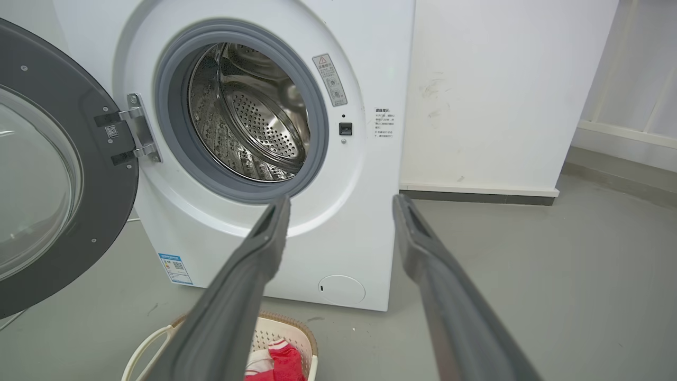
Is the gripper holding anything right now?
No, the gripper's jaws are open and empty.

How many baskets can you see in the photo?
There is one basket.

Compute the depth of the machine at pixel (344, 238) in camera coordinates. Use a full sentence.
Relative to the camera, the machine at pixel (344, 238) sits at a depth of 54.6 cm.

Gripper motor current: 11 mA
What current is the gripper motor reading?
The gripper motor current reads 11 mA.

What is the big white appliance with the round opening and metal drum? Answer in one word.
Washer

